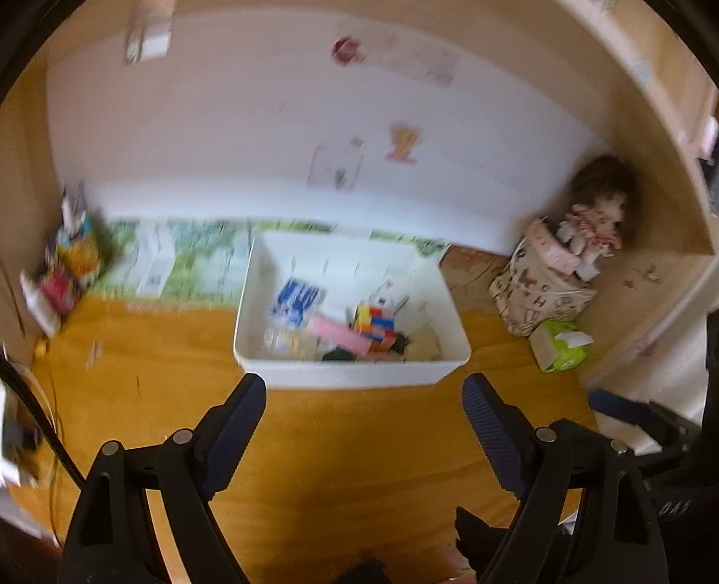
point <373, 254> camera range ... 512 millimeters.
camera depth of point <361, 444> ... 338 millimeters.
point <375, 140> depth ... 367 millimeters.
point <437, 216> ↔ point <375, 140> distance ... 181 millimeters.
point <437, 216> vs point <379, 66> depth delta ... 194 millimeters.
